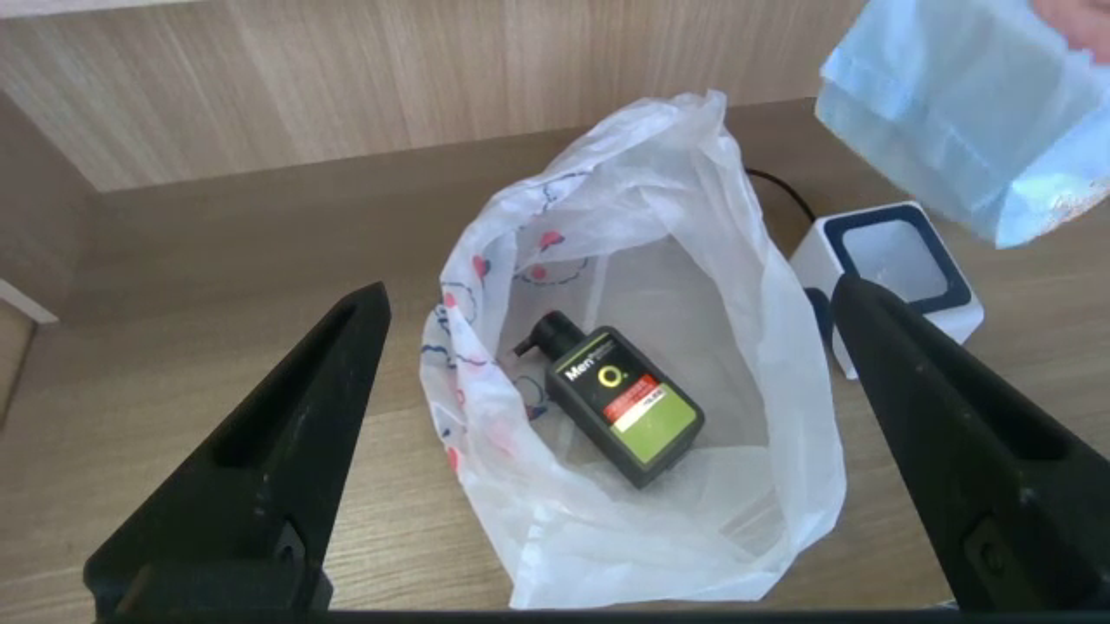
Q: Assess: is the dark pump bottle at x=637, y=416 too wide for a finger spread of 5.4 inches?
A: no
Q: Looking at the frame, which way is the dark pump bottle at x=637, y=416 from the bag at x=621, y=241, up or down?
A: down
